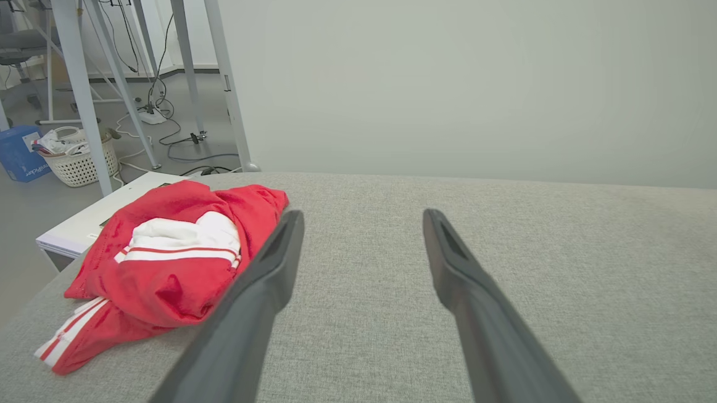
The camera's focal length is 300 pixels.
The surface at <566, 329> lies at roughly 23.6 centimeters from the camera.
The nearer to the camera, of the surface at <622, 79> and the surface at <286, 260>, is the surface at <286, 260>.
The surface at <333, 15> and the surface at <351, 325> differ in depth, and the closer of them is the surface at <351, 325>.
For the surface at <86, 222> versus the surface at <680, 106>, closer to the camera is the surface at <680, 106>.
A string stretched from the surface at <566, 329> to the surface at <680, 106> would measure 61.5 centimeters.
